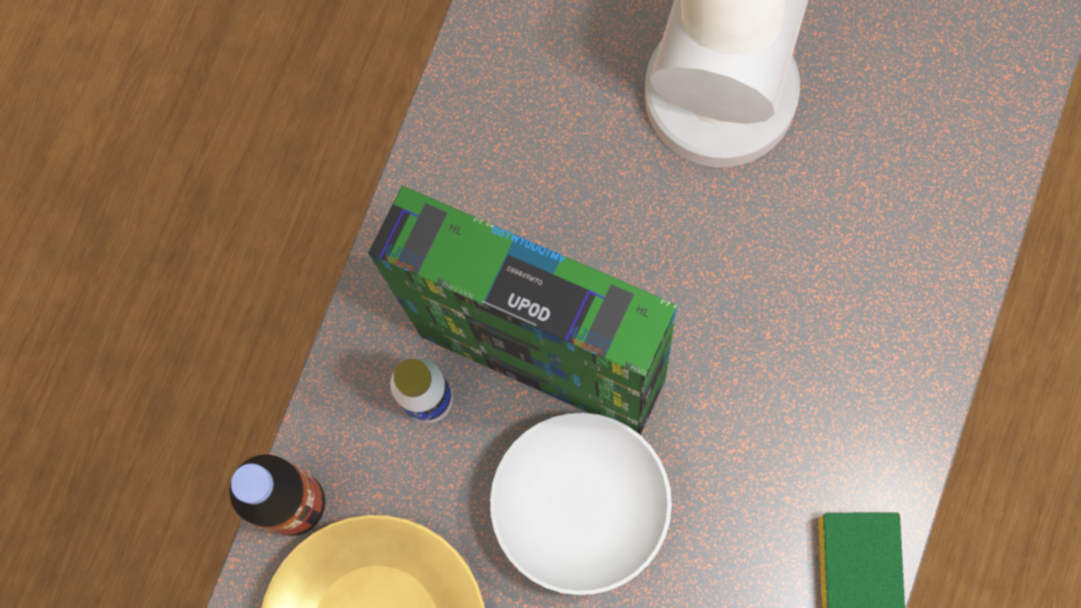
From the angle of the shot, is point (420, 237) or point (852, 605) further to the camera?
point (852, 605)

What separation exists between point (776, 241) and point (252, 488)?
1.682 feet

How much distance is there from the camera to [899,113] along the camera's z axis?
140.0 cm

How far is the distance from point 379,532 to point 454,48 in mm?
453

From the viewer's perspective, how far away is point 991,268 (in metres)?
1.363

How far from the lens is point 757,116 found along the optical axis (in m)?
1.271

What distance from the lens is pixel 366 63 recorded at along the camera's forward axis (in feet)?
8.008

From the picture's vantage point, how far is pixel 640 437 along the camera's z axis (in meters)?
1.299

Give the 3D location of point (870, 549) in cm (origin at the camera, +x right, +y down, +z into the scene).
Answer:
(27.3, 20.3, 127.7)

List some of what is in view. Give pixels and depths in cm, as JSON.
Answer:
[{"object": "bottle", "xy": [421, 390], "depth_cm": 125.6}, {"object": "bowl", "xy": [580, 503], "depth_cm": 133.2}]

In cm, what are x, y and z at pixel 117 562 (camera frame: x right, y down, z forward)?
(-62.7, 38.4, 228.4)

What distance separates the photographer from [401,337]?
137.8cm

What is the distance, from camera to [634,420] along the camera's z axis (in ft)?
4.169

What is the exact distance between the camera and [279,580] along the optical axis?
1312 mm

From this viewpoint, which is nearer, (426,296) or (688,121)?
(426,296)

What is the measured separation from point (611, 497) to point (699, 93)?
1.162 ft

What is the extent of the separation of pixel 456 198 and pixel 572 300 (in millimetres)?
358

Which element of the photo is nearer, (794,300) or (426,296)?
(426,296)
